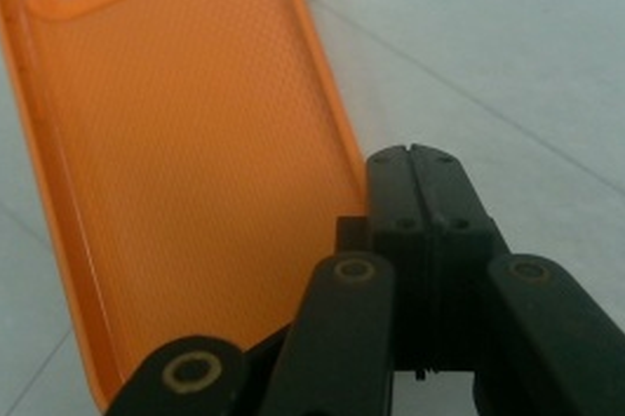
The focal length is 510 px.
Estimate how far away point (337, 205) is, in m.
0.108
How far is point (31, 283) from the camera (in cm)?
13.3
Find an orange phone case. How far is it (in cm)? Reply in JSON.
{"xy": [193, 151], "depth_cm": 12.0}
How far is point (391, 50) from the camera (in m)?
0.130
